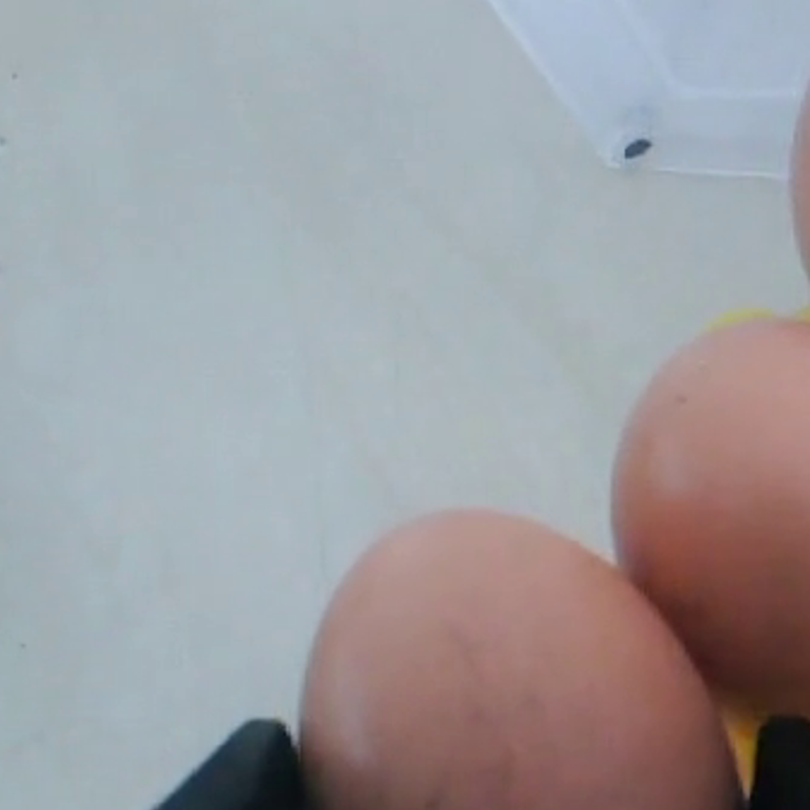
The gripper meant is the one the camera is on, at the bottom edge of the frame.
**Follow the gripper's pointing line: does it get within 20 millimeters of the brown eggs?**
No

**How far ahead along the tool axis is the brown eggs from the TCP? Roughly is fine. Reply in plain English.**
10 millimeters from the fingertips.

